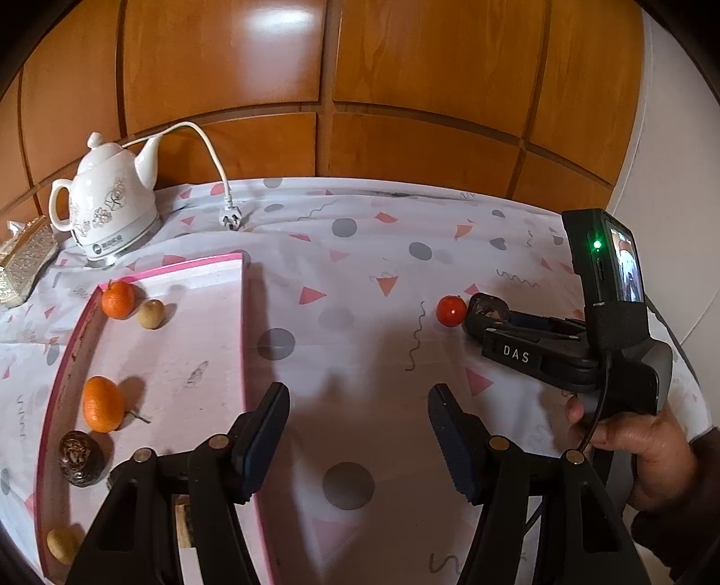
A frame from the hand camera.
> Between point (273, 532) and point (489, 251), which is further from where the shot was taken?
point (489, 251)
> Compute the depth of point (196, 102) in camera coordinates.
29.2 cm
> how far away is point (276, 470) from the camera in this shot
14.3 cm
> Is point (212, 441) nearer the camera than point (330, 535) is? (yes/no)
yes
